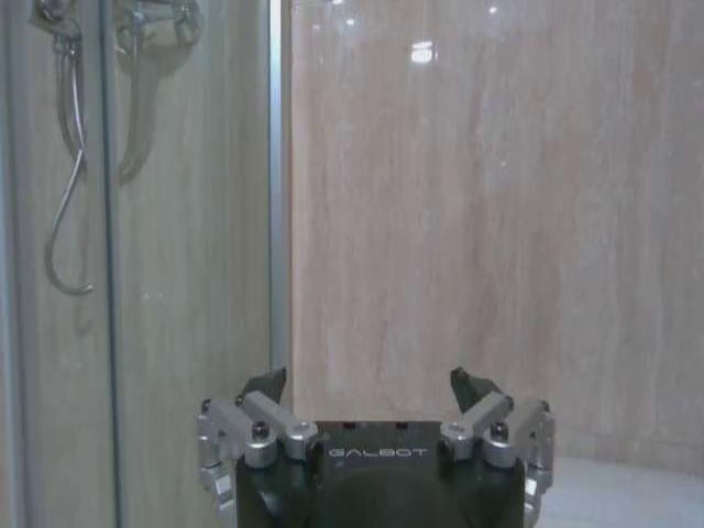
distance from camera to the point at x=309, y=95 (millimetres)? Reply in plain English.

Maybe 709 millimeters.

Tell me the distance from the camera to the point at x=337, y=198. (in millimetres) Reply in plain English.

703 millimeters, roughly.

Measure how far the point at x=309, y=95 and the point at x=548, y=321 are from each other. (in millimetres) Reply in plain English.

My estimate is 553 millimeters.

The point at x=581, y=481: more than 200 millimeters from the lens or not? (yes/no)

Yes

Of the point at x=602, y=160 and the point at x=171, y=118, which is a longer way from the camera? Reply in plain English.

The point at x=602, y=160, it's more distant.

